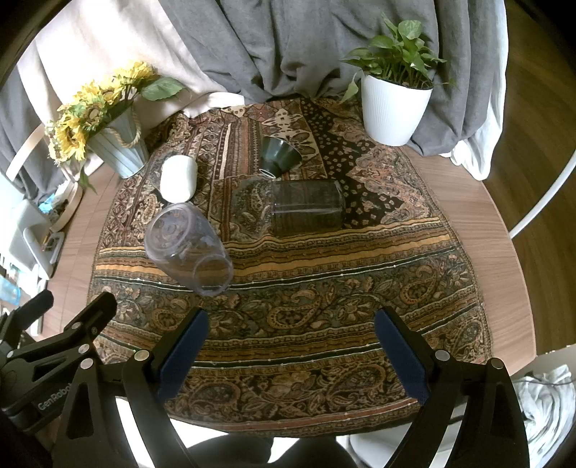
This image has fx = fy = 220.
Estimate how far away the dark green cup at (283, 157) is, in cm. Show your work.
Actual size: about 6.8 cm
Edge pixels: (260, 156), (302, 158)
Apparent size = sqrt((302 - 260)^2 + (158 - 156)^2) = 42 px
Depth = focal length * actual size / apparent size = 220 * 6.8 / 42 = 35.6 cm
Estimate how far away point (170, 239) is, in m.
0.178
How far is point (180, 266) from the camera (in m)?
0.186
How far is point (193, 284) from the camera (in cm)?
22.5
